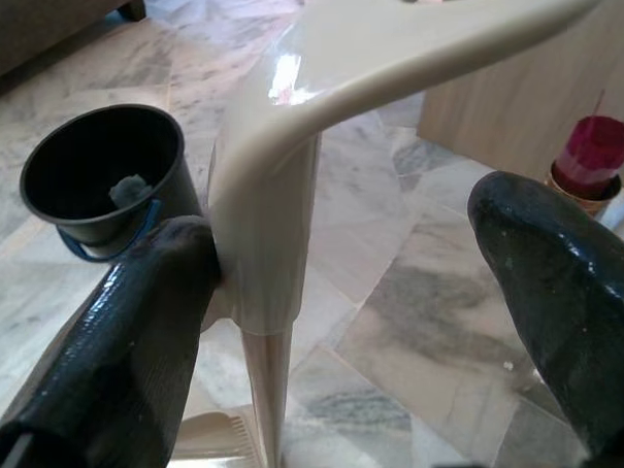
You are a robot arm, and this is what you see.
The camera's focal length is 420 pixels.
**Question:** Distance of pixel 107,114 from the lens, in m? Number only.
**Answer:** 0.828

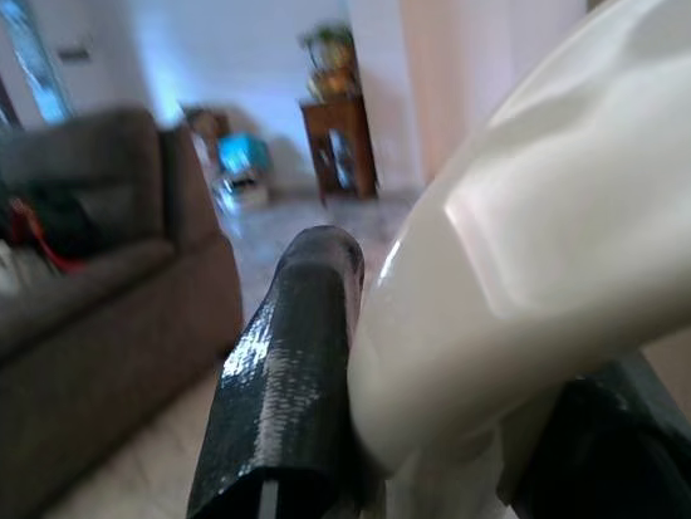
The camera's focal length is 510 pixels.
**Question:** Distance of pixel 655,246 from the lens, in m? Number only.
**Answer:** 0.060

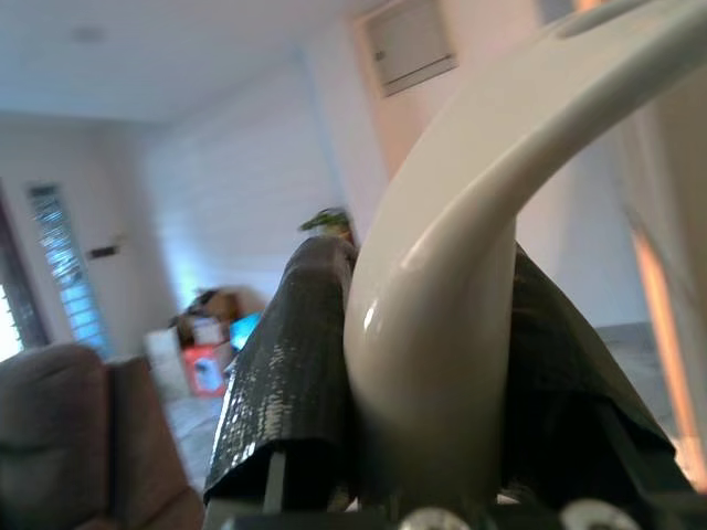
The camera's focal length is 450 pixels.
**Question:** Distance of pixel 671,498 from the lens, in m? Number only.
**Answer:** 0.065

